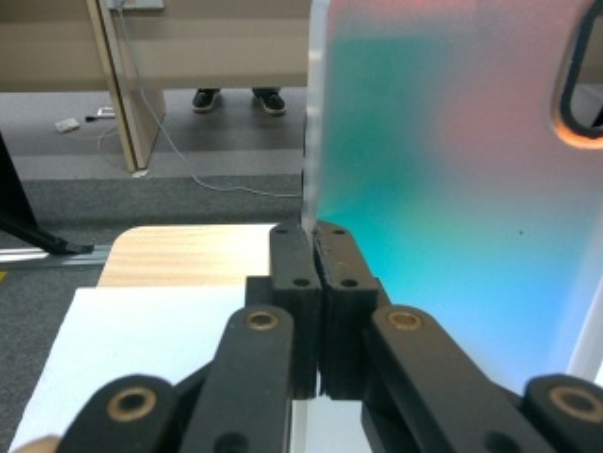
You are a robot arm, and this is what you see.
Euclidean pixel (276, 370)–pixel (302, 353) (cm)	2.1
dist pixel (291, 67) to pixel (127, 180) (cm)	77.1
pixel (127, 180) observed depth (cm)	156.9
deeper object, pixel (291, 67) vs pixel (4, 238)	pixel (291, 67)
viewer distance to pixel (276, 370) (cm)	5.9
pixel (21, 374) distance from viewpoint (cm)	90.6
